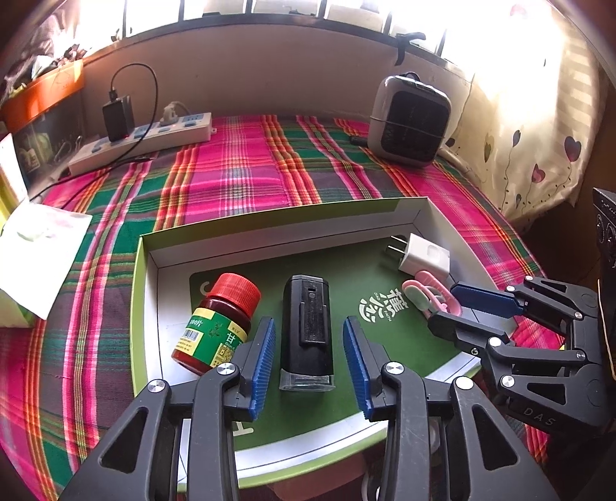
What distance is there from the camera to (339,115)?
0.436 metres

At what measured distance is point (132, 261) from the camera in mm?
153

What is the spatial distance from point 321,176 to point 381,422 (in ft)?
0.802

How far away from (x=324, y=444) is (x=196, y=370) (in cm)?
7.8

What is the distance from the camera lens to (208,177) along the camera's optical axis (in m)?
0.231

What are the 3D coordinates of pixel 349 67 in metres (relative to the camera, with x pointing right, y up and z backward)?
(0.086, 0.397, -0.358)

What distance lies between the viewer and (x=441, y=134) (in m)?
0.276

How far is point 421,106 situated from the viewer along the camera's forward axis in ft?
0.818

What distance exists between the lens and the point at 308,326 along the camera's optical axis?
4.80 inches

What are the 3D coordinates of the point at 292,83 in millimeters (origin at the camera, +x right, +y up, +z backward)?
(-29, 358, -378)

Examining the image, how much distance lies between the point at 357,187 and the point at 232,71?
36.3cm

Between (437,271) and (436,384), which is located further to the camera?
(437,271)

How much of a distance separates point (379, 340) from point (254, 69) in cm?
49.5

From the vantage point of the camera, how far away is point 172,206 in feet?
0.642

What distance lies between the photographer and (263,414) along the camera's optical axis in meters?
0.107

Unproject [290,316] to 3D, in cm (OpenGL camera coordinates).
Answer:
(-0.9, -2.9, -12.6)

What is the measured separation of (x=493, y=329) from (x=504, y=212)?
47.5cm

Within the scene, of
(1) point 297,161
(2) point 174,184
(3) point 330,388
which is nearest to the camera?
(3) point 330,388

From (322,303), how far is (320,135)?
1.035 feet

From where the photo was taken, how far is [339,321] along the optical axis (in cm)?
15.0

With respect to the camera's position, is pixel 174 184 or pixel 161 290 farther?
pixel 174 184

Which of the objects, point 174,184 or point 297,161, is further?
point 297,161

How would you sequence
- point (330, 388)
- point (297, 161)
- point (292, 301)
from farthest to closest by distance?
point (297, 161) → point (292, 301) → point (330, 388)
